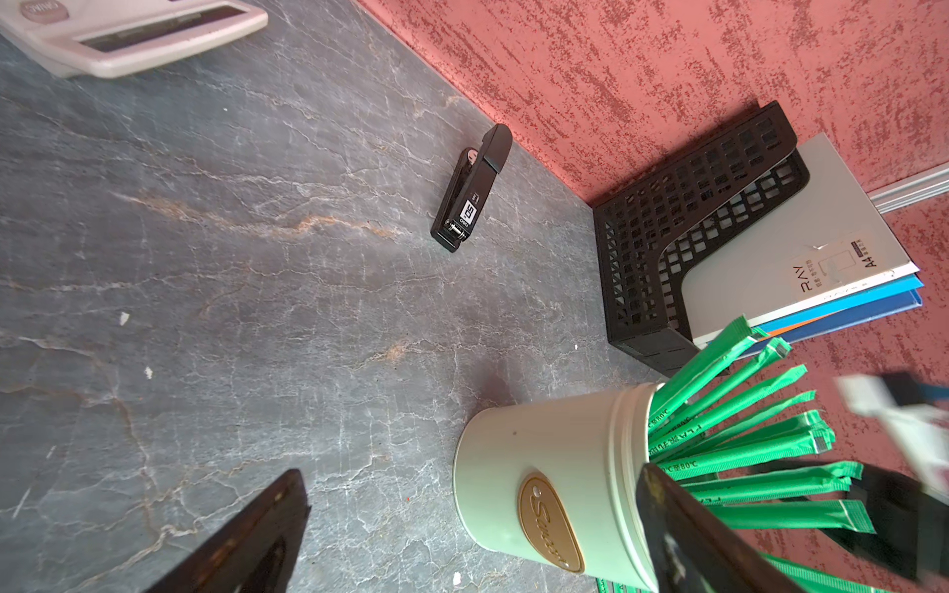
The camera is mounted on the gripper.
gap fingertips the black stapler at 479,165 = 30 cm.
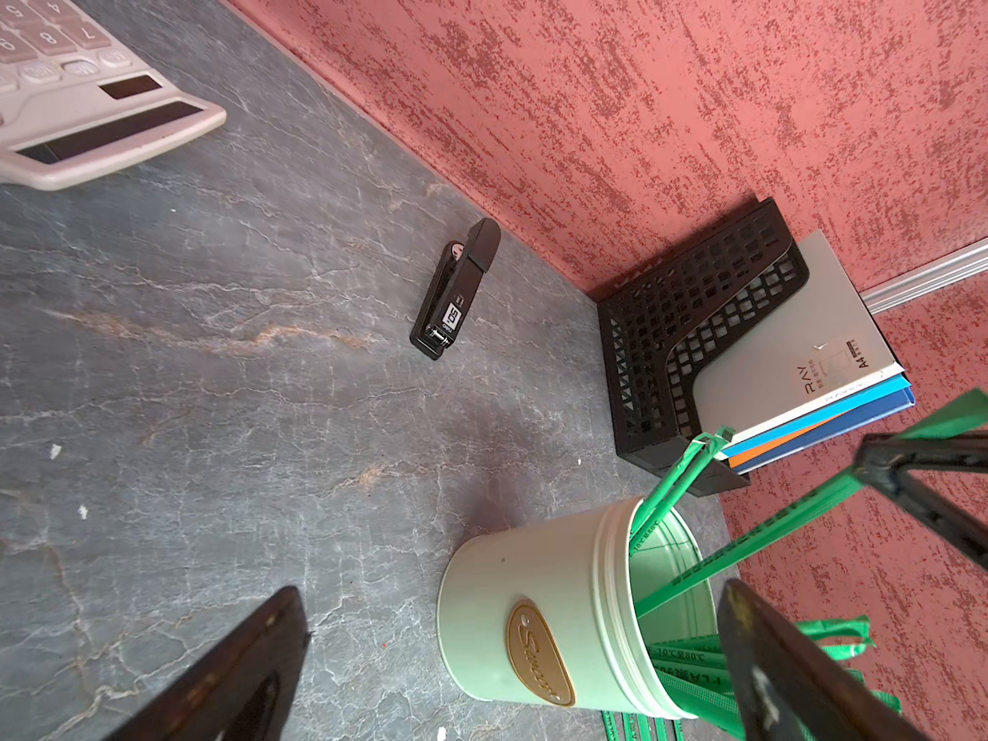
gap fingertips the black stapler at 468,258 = 34 cm.
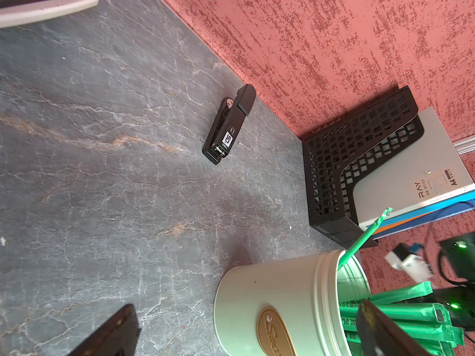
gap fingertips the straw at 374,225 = 17 cm.
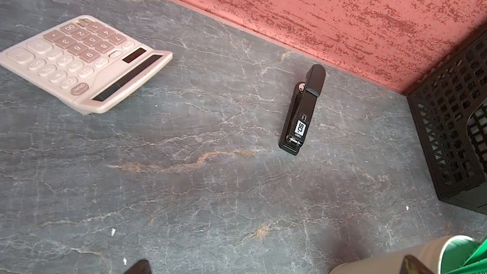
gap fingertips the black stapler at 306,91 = 32 cm.
